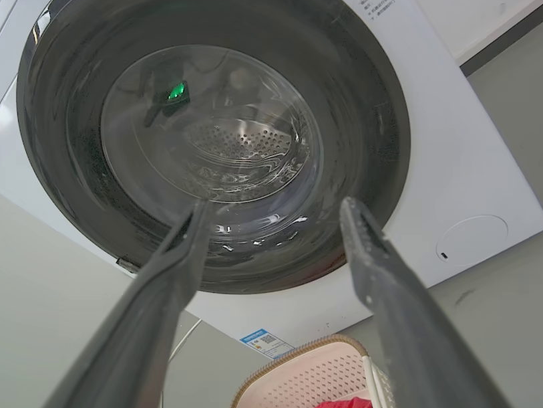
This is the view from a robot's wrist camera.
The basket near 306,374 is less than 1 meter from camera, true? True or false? True
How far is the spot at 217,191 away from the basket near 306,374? Roughly 0.37 meters
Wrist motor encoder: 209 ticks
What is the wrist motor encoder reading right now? 209 ticks
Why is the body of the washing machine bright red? It isn't red; it's white
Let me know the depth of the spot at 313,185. Roughly 0.46 meters
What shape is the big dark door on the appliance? Round
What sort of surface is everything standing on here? A plain grey floor
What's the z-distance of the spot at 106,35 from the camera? Roughly 0.34 meters
